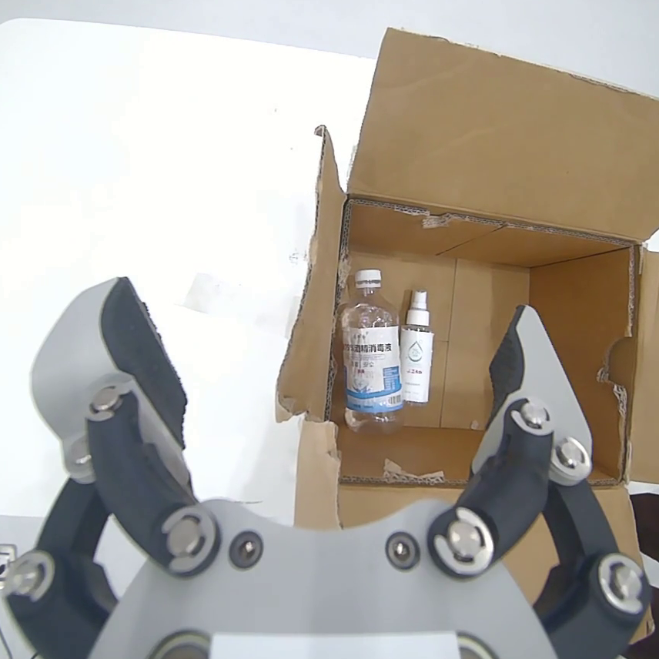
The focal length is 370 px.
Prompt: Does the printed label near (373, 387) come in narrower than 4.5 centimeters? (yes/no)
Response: no

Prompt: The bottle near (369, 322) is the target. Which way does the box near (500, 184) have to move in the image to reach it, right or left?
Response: left

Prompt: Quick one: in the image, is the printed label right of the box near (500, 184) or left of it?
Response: left

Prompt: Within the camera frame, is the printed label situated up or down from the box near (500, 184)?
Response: down

